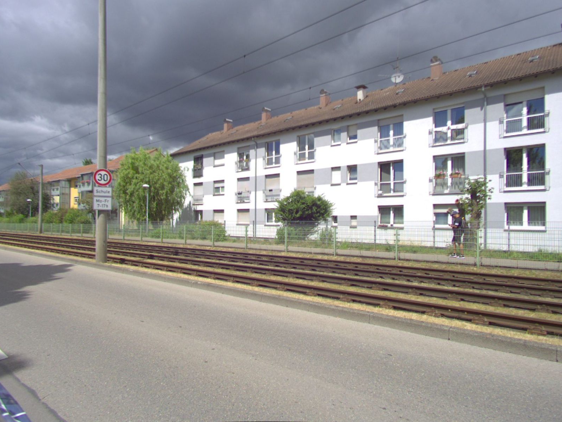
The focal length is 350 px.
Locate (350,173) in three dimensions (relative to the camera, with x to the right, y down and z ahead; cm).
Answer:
(485, -255, 2476)

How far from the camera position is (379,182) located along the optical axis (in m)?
23.0

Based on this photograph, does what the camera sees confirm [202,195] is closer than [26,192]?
Yes

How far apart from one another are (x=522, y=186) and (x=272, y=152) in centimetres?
1901

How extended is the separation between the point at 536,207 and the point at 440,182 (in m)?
4.70

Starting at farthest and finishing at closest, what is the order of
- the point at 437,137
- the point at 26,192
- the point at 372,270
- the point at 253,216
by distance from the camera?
the point at 26,192, the point at 253,216, the point at 437,137, the point at 372,270

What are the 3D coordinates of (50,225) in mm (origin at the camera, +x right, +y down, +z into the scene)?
(-27390, 1688, 40495)

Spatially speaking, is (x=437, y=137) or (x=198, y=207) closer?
(x=437, y=137)

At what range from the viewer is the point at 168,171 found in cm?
3165

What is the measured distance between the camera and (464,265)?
11.1 meters

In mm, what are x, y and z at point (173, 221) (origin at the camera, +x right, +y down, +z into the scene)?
(-10196, 1003, 32872)

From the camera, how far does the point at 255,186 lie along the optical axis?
30171 millimetres

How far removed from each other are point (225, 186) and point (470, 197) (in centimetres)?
2059

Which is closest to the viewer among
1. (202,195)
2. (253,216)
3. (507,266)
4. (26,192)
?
(507,266)

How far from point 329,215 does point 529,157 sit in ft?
34.5

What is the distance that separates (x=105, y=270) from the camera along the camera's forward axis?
9706mm

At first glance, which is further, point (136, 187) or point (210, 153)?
point (210, 153)

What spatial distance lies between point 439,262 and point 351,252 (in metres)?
4.29

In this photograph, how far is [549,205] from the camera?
56.7 ft

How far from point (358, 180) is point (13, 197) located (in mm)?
49012

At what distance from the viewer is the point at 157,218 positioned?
32389mm

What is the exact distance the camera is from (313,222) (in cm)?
2211

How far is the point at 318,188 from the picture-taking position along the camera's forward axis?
26.0m
